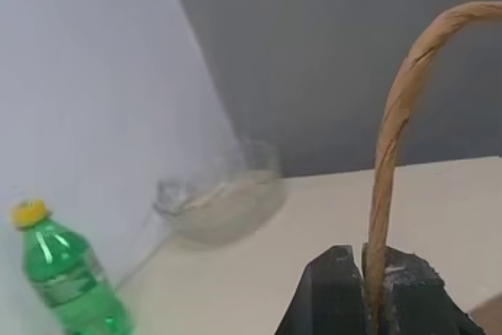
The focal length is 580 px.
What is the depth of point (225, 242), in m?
0.69
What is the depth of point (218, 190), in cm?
73.7
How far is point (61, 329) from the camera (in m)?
0.56
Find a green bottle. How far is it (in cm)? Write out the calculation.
Pixel: (63, 270)
Endpoints: (39, 293), (95, 258)
Span in pixels = √((95 − 39)² + (293 − 258)²) = 66 px
True span ≈ 5.9 cm
Depth = focal length × true span / span in pixels = 580 × 5.9 / 66 = 51.8 cm
